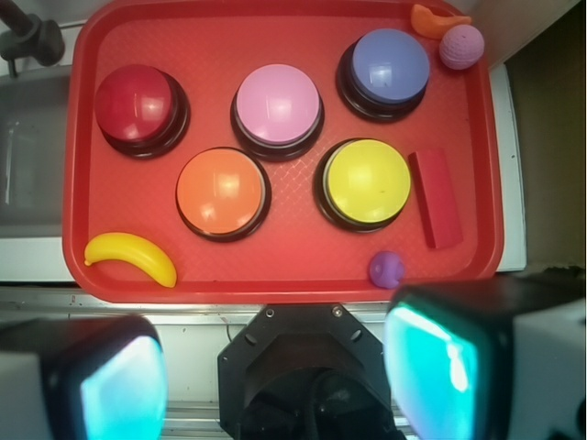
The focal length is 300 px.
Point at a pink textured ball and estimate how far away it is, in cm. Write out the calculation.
Position in the image: (460, 47)
Endpoints: (439, 47), (483, 47)
Size in the image = 483 - 439 = 44 px
Real size ~ 4.1 cm
Depth = focal length * real size / size in the image = 300 * 4.1 / 44 = 28.0 cm
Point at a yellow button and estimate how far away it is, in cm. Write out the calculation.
Position in the image: (367, 181)
Endpoints: (325, 181), (410, 181)
Size in the image = 410 - 325 = 85 px
Real size ~ 7.3 cm
Depth = focal length * real size / size in the image = 300 * 7.3 / 85 = 25.8 cm
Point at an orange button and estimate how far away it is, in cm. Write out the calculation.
Position in the image: (221, 190)
Endpoints: (223, 148), (223, 241)
Size in the image = 241 - 148 = 93 px
Real size ~ 7.9 cm
Depth = focal length * real size / size in the image = 300 * 7.9 / 93 = 25.5 cm
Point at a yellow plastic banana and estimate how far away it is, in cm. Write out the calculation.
Position in the image: (131, 258)
Endpoints: (87, 243), (175, 267)
Size in the image = sqrt((175 - 87)**2 + (267 - 243)**2) = 91 px
Real size ~ 8.2 cm
Depth = focal length * real size / size in the image = 300 * 8.2 / 91 = 27.0 cm
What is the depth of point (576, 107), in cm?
23.6
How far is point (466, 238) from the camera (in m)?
0.289
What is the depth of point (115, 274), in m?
0.280
